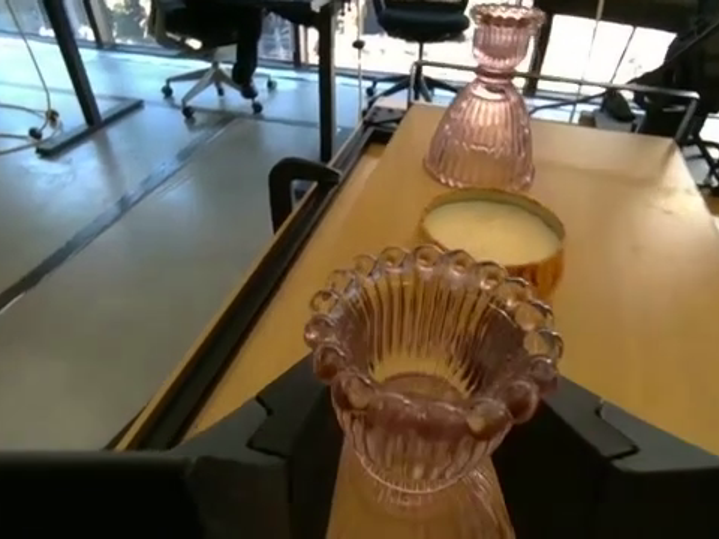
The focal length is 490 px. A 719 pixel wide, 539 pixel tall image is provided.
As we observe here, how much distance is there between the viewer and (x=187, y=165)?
244.8 centimetres

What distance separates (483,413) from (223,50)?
3.280 m

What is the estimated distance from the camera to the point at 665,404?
0.179 metres

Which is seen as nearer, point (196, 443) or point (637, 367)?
point (196, 443)

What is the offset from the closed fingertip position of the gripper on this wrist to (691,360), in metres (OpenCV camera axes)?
(0.125, 0.017, 0.086)

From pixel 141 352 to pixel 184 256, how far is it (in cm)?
49.2

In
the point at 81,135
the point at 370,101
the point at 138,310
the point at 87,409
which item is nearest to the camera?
the point at 87,409

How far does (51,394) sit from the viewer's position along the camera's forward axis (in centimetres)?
137.2

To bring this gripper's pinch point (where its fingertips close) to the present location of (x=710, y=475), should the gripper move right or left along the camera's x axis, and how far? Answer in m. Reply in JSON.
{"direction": "right", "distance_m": 0.019}

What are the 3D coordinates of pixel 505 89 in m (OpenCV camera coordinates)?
(0.083, -0.103, 0.275)

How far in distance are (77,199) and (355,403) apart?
8.147 ft

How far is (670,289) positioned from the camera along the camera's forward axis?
0.747 feet

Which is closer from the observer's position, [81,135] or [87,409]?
[87,409]

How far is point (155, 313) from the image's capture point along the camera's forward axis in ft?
5.356

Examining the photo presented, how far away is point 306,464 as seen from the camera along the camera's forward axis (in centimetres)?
6.5

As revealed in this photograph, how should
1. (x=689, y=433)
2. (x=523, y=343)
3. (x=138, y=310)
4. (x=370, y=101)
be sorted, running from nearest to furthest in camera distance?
(x=523, y=343)
(x=689, y=433)
(x=138, y=310)
(x=370, y=101)

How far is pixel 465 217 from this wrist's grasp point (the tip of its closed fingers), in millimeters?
113

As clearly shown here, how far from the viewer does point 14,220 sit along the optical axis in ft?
6.699

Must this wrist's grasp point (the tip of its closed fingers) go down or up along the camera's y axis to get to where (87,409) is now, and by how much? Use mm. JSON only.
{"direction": "down", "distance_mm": 367}

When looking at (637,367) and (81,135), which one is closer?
(637,367)

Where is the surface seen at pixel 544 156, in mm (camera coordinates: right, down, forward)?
(127, -77, 331)

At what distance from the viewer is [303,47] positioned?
335.5cm

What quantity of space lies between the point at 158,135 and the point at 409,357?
9.669 feet

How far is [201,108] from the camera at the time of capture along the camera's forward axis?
3.008m

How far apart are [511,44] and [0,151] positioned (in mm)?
2988

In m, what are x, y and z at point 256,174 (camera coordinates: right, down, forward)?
(-0.503, -0.466, 2.394)

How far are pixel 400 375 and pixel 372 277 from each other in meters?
0.024
